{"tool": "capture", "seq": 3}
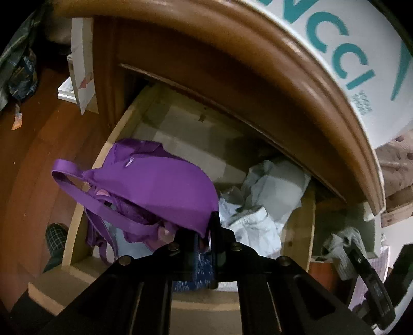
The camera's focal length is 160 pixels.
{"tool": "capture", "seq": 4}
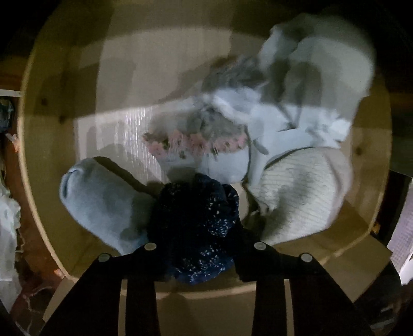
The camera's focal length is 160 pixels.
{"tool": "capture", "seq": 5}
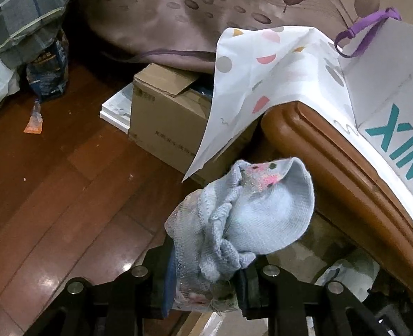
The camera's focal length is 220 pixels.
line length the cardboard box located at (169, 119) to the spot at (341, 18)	46 cm
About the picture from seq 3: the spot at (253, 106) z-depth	11 cm
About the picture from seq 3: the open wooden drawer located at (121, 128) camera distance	15 cm
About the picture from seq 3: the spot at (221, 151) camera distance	28 cm
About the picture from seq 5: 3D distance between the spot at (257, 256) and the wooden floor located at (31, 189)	62 cm
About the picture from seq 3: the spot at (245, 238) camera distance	19 cm
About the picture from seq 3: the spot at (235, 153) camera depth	30 cm
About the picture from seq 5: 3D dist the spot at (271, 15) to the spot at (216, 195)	46 cm
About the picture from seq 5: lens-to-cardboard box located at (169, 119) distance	49 cm
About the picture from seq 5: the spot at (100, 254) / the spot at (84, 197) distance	15 cm
